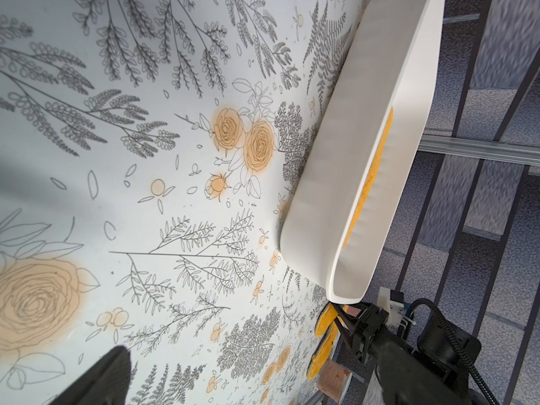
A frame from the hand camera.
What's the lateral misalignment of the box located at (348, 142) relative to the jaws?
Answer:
0.094 meters to the right
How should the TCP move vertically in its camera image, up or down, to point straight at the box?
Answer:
up
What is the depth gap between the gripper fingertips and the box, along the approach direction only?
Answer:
0.186 meters
